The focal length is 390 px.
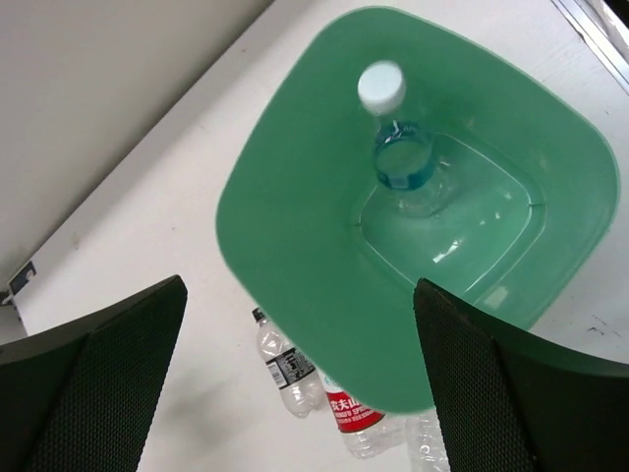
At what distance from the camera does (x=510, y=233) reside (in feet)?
1.41

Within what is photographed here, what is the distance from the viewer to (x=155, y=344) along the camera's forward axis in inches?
4.86

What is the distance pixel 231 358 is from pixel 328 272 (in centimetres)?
32.2

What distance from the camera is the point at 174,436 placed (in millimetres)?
679

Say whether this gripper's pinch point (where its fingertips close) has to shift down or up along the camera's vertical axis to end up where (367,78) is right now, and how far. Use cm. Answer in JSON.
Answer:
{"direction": "up", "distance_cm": 12.6}

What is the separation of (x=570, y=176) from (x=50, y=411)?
26.9 centimetres

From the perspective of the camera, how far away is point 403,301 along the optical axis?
1.395 ft

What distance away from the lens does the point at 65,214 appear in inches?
29.96

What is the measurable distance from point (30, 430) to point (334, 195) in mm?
362

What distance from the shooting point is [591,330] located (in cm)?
40.3

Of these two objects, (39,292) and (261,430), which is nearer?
(261,430)

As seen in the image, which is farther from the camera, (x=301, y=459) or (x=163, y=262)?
(x=163, y=262)

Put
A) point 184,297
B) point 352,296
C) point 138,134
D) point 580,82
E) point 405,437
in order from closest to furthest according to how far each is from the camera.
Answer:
point 184,297 < point 352,296 < point 580,82 < point 405,437 < point 138,134

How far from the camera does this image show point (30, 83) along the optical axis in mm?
472

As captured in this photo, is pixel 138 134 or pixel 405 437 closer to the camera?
pixel 405 437

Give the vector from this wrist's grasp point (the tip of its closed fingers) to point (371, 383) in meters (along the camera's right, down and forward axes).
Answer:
(0.044, 0.076, 0.102)

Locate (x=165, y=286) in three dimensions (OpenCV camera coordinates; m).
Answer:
(-0.052, 0.016, 0.134)

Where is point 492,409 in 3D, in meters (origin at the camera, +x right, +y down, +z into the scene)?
(0.039, 0.037, 0.084)

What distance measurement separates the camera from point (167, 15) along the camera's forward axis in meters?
0.48

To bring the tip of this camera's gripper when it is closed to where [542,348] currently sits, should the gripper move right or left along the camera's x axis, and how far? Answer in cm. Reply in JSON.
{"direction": "right", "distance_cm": 5.6}

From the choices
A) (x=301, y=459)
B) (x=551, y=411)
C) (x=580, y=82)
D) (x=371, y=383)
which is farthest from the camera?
(x=301, y=459)

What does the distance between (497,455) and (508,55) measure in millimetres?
460

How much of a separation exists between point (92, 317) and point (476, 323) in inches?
4.01

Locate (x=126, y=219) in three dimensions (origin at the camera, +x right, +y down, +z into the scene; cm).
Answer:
(-34.4, -4.1, 69.8)

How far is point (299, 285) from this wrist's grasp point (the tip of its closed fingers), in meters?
0.17

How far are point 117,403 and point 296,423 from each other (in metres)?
0.52

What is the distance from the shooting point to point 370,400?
0.782ft
